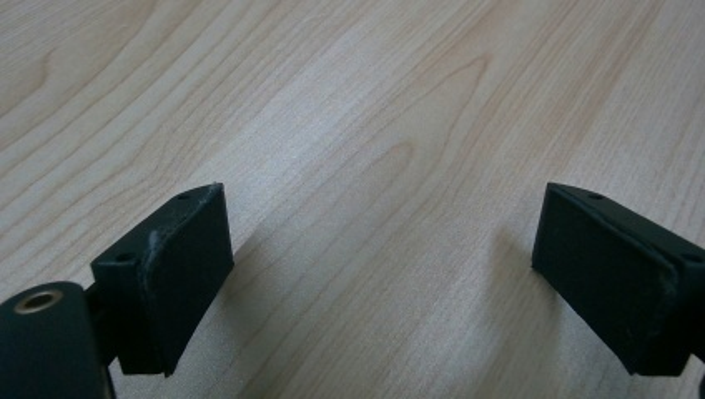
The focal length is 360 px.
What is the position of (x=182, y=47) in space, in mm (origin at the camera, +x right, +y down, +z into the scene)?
(-64, -58, 137)

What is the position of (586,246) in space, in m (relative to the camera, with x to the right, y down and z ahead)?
(0.049, 0.010, 0.074)

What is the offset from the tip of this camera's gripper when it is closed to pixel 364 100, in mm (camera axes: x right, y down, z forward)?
(-6, -40, 11)

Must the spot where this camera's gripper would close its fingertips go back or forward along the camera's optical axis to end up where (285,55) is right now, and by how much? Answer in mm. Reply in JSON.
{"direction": "forward", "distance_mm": 20}

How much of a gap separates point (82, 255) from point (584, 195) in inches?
5.21

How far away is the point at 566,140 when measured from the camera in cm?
11.5

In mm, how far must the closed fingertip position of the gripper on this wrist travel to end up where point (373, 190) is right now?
11

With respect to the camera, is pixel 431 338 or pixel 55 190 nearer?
pixel 431 338

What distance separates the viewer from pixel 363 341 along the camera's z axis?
9.1 cm

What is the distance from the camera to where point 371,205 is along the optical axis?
4.20 inches

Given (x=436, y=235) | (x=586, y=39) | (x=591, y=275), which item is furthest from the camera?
(x=586, y=39)

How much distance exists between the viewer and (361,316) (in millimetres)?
94

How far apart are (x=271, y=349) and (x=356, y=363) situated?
0.071 feet

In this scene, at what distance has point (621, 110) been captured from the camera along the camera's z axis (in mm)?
120

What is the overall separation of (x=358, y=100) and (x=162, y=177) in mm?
68

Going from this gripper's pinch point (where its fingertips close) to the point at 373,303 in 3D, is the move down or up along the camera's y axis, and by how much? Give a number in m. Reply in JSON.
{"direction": "down", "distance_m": 0.021}

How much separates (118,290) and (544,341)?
0.09 meters

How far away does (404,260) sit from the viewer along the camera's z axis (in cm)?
10.0

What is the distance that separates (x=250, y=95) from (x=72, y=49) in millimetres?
77

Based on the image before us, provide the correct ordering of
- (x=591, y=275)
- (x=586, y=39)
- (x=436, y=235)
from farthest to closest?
(x=586, y=39), (x=436, y=235), (x=591, y=275)

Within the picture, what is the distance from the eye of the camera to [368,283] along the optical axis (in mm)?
97

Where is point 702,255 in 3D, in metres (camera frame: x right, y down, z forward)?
(0.057, 0.009, 0.058)

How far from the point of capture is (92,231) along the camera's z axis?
0.10 metres

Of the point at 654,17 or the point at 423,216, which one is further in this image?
the point at 654,17

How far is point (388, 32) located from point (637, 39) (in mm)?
93

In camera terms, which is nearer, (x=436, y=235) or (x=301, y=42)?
(x=436, y=235)

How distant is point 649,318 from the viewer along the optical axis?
60mm
